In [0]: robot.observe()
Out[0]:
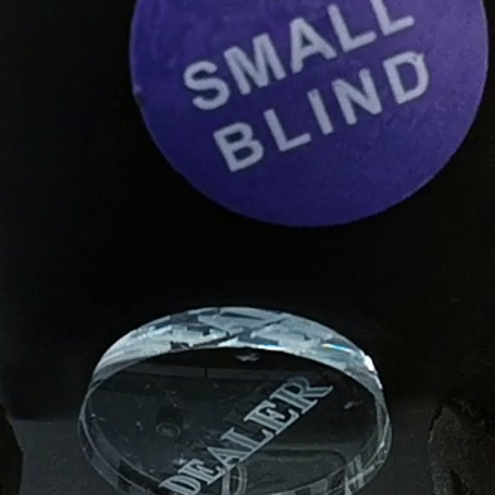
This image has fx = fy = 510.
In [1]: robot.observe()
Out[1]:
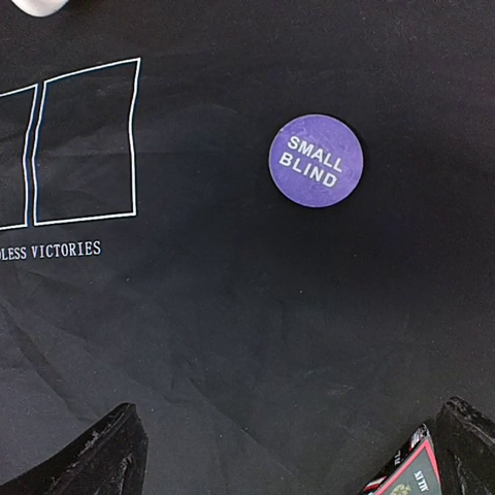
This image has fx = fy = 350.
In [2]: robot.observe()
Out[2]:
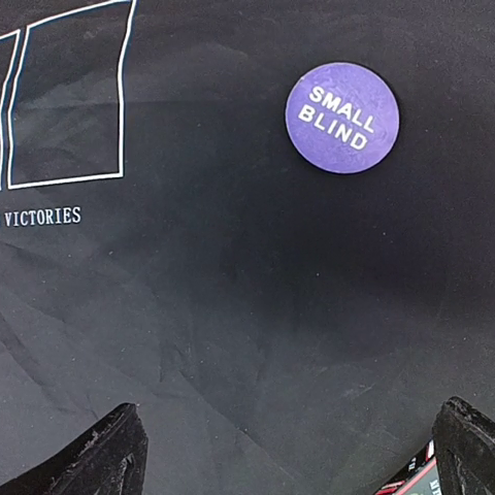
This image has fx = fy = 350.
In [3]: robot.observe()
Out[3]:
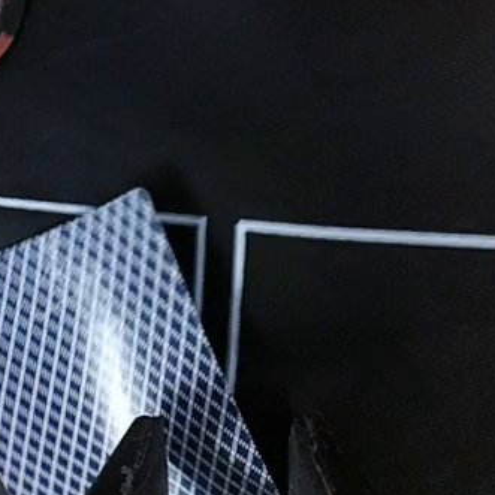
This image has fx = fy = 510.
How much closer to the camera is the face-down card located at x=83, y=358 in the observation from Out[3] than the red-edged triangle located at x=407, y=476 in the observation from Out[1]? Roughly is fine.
75 millimeters.
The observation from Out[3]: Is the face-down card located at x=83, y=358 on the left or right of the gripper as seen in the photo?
Left.
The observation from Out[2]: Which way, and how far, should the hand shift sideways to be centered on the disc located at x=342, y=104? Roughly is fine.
Right 22 millimeters.
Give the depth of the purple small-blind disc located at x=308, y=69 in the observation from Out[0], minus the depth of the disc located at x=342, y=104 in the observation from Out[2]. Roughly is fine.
-71 millimeters.
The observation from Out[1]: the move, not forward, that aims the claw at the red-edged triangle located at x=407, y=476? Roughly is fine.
Right 71 millimeters, down 108 millimeters.
